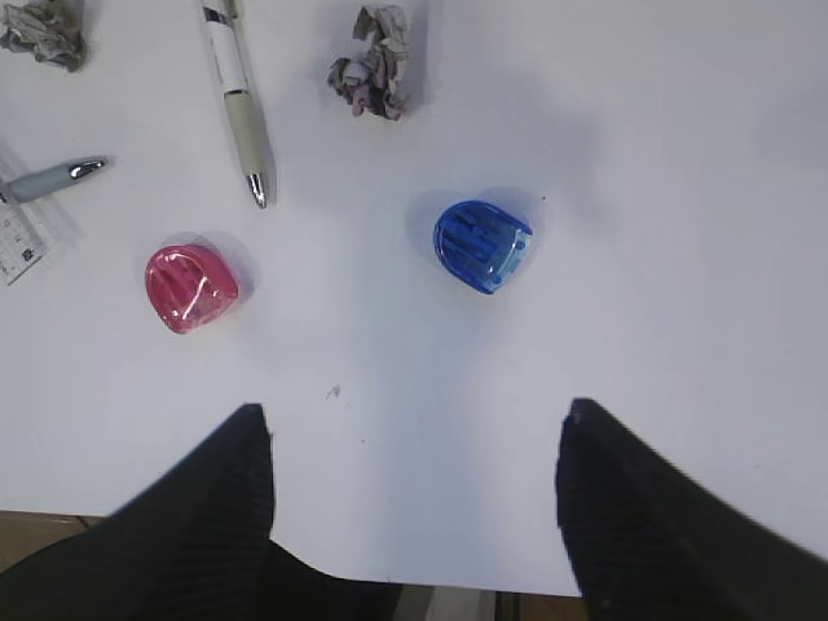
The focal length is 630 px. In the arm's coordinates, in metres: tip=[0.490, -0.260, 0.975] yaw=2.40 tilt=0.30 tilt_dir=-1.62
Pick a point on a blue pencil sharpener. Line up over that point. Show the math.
Blue pencil sharpener: at (481, 242)
Spot straight below the gripper: (476, 271)
Gap right in the picture ≈ 0.001 m
Gap up in the picture ≈ 0.013 m
Picture right, in the arm's axes = (cos(yaw), sin(yaw)) = (cos(2.40), sin(2.40)) = (-0.737, 0.675)
Picture up, in the arm's axes = (-sin(yaw), cos(yaw)) = (-0.675, -0.737)
Move = gap right × picture right + gap up × picture up = 0.001 × (-0.737, 0.675) + 0.013 × (-0.675, -0.737) = (-0.010, -0.009) m
Target = tip + move = (0.490, -0.260) + (-0.010, -0.009) = (0.480, -0.269) m
Distance to move = √((-0.010)² + (-0.009)²) = 0.013 m
Lined up before moving (within 0.02 m)? 0.013 < 0.02, so yes
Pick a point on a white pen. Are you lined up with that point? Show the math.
White pen: at (249, 132)
Spot straight below the gripper: (476, 271)
Gap right in the picture ≈ -0.109 m
Gap up in the picture ≈ 0.061 m
Picture right, in the arm's axes = (cos(yaw), sin(yaw)) = (cos(2.40), sin(2.40)) = (-0.737, 0.675)
Picture up, in the arm's axes = (-sin(yaw), cos(yaw)) = (-0.675, -0.737)
Move = gap right × picture right + gap up × picture up = -0.109 × (-0.737, 0.675) + 0.061 × (-0.675, -0.737) = (0.039, -0.119) m
Target = tip + move = (0.490, -0.260) + (0.039, -0.119) = (0.529, -0.379) m
Distance to move = √(0.039² + (-0.119)²) = 0.125 m
Lined up (within 0.02 m)? 0.125 ≥ 0.02, so no
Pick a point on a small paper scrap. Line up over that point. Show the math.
Small paper scrap: at (366, 80)
Spot straight below the gripper: (476, 271)
Gap right in the picture ≈ -0.050 m
Gap up in the picture ≈ 0.083 m
Picture right, in the arm's axes = (cos(yaw), sin(yaw)) = (cos(2.40), sin(2.40)) = (-0.737, 0.675)
Picture up, in the arm's axes = (-sin(yaw), cos(yaw)) = (-0.675, -0.737)
Move = gap right × picture right + gap up × picture up = -0.050 × (-0.737, 0.675) + 0.083 × (-0.675, -0.737) = (-0.019, -0.095) m
Target = tip + move = (0.490, -0.260) + (-0.019, -0.095) = (0.471, -0.355) m
Distance to move = √((-0.019)² + (-0.095)²) = 0.097 m
Lined up before moving (within 0.02 m)? 0.097 ≥ 0.02, so no
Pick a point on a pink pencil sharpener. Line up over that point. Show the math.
Pink pencil sharpener: at (190, 283)
Spot straight below the gripper: (476, 271)
Gap right in the picture ≈ -0.137 m
Gap up in the picture ≈ -0.009 m
Picture right, in the arm's axes = (cos(yaw), sin(yaw)) = (cos(2.40), sin(2.40)) = (-0.737, 0.675)
Picture up, in the arm's axes = (-sin(yaw), cos(yaw)) = (-0.675, -0.737)
Move = gap right × picture right + gap up × picture up = -0.137 × (-0.737, 0.675) + (-0.009) × (-0.675, -0.737) = (0.107, -0.086) m
Target = tip + move = (0.490, -0.260) + (0.107, -0.086) = (0.597, -0.346) m
Distance to move = √(0.107² + (-0.086)²) = 0.137 m
Lined up before moving (within 0.02 m)? 0.137 ≥ 0.02, so no
